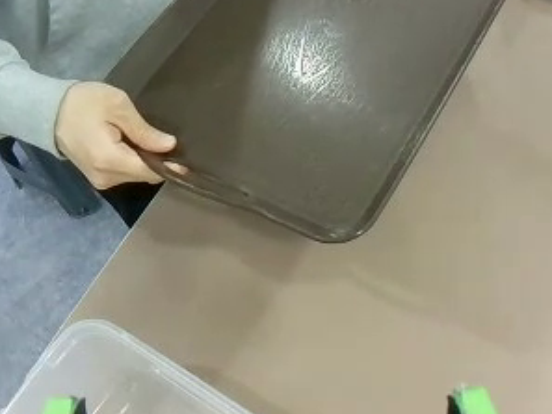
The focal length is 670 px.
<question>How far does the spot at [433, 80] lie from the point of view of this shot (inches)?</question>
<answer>21.4 inches.</answer>
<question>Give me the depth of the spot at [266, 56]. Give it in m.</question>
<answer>0.604 meters.</answer>
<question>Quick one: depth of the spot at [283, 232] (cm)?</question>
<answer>68.3 centimeters.</answer>
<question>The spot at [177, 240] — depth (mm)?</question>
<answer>696 millimeters.</answer>
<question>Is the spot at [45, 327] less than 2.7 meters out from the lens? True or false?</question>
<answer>True.</answer>
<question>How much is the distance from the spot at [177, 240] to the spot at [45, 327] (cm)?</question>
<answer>103.3 centimeters.</answer>
